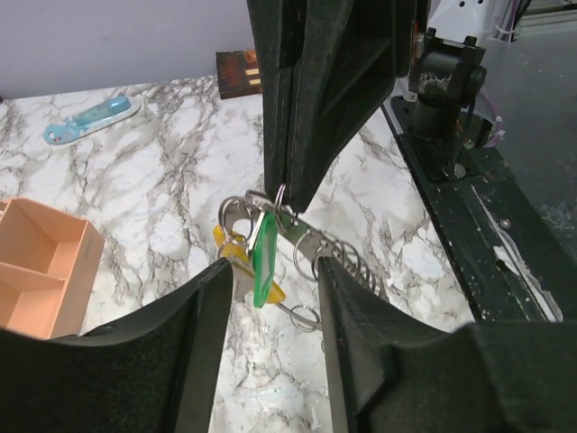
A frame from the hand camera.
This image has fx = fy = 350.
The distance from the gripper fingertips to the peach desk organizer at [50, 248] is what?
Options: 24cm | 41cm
41cm
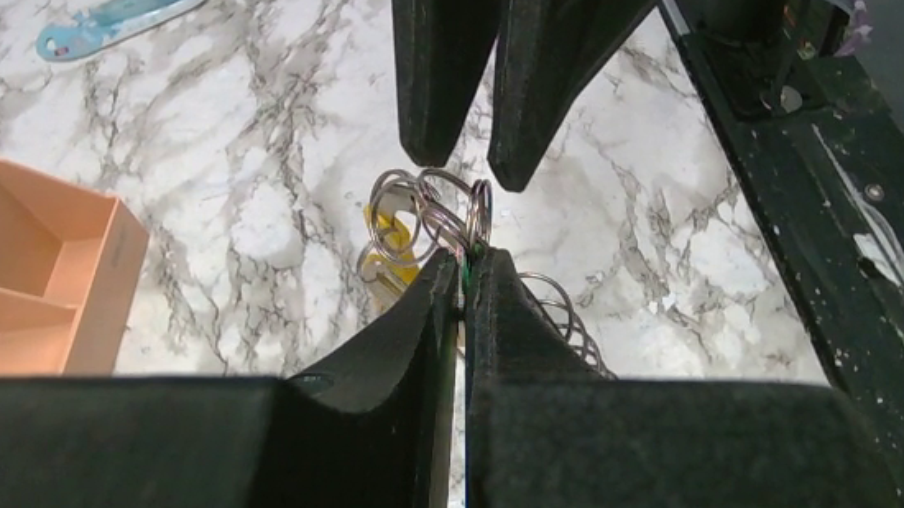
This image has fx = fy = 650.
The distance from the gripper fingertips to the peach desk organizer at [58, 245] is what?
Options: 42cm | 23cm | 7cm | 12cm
42cm
